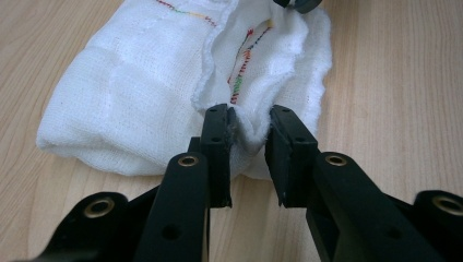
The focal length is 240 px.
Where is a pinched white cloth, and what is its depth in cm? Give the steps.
Pixel: (180, 57)
Edge pixels: (57, 85), (323, 90)
Size in pixels = √((323 − 57)² + (90 − 85)²) = 266 px
Real size ≈ 13.2 cm
Depth = focal length × real size ÷ size in pixels = 240 × 13.2 ÷ 266 = 11.9 cm
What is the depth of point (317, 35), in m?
0.145
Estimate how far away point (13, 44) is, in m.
0.198
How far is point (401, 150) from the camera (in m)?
0.125
